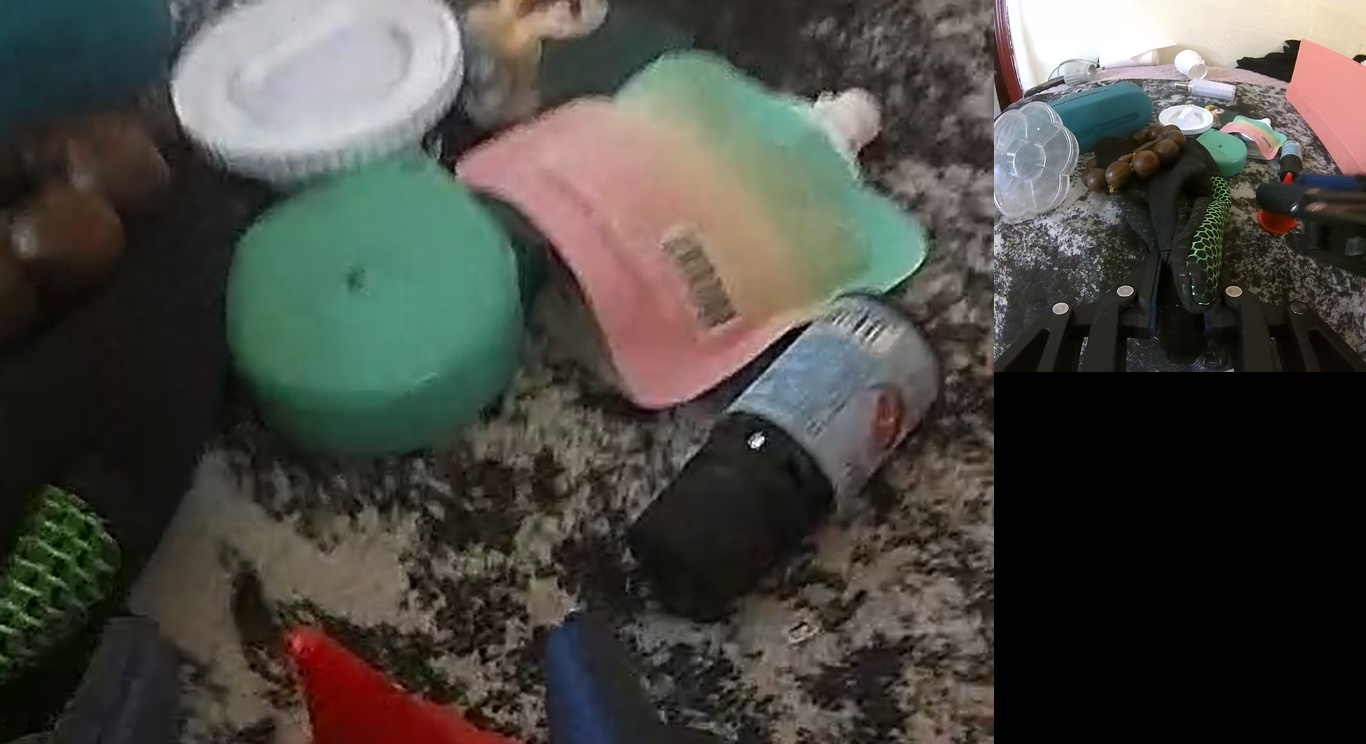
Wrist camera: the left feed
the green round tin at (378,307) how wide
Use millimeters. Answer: 54
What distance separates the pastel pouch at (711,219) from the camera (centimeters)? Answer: 19.0
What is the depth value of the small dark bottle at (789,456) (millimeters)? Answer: 154
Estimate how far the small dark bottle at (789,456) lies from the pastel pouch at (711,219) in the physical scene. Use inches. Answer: 2.1
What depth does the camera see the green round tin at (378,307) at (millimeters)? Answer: 187
